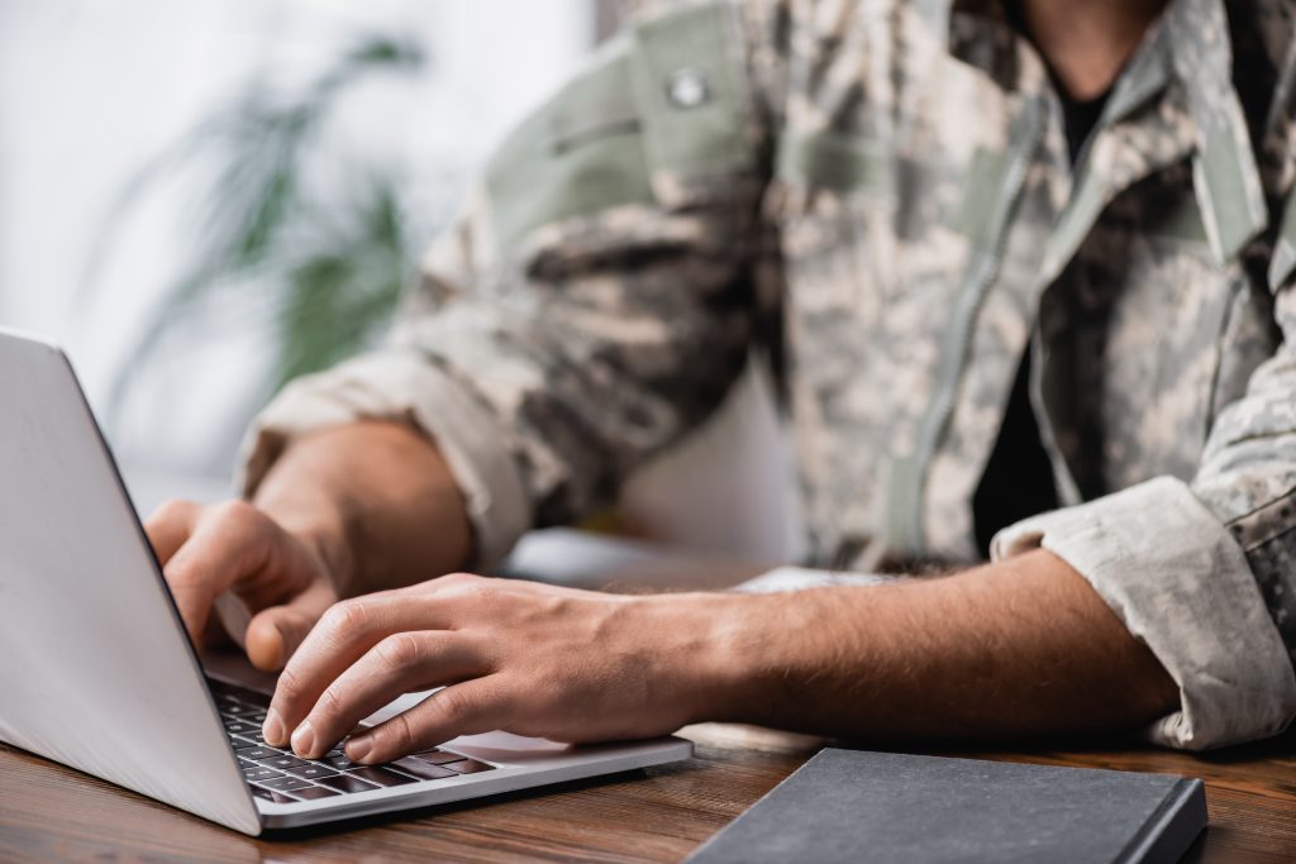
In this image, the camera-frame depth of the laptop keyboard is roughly 779 millimetres.
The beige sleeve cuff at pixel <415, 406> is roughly 131 millimetres across.
